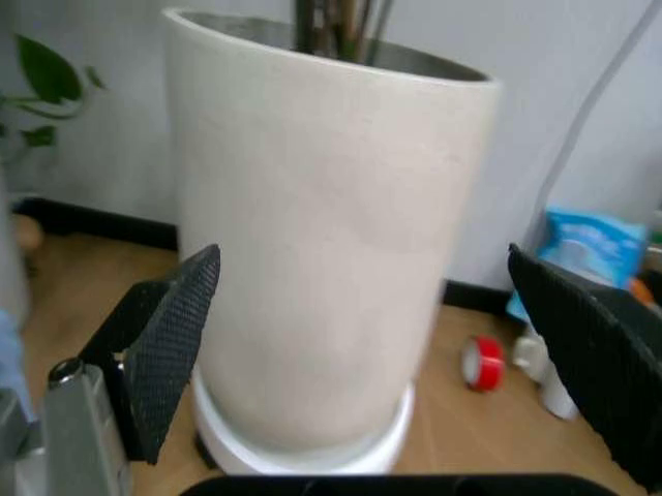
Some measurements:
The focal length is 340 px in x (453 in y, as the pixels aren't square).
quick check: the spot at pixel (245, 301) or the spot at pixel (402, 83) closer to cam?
The spot at pixel (402, 83).
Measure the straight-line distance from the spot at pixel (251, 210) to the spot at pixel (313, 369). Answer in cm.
~15.0 centimeters.
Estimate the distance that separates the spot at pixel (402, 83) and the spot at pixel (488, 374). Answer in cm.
~60.4 centimeters.
